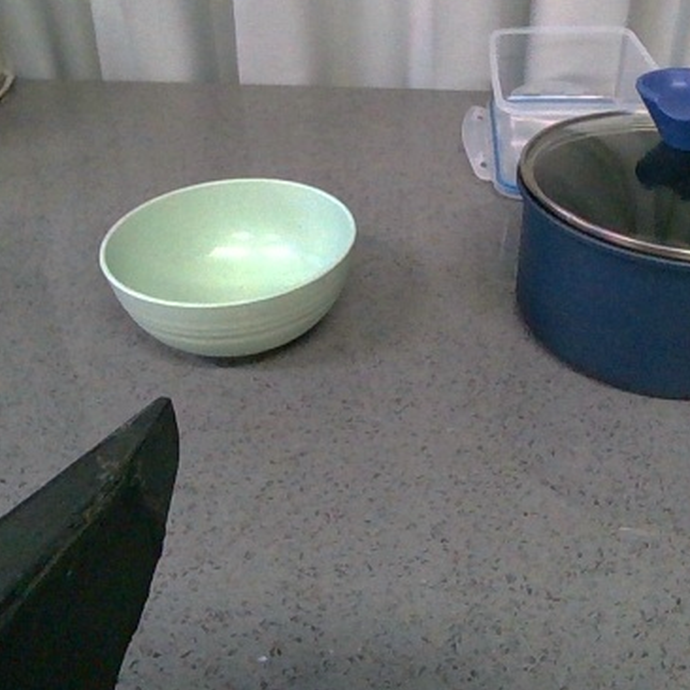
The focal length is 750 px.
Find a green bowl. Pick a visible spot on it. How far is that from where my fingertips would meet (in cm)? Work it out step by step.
Where the fingertips would meet: at (469, 418), depth ≈ 10.0 cm
Green bowl: at (223, 268), depth ≈ 45.8 cm
Ahead = object depth - fingertip depth = 45.8 - 10.0 = 35.8 cm
Right of the fingertips ≈ -12.2 cm
Down from the fingertips ≈ -1.1 cm
Straight-line distance = √(ahead² + right² + down²) = √(35.8² + (-12.2)² + (-1.1)²) = 37.8 cm
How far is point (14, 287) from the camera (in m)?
0.46
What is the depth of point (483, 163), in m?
0.60
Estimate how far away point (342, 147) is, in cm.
64.6
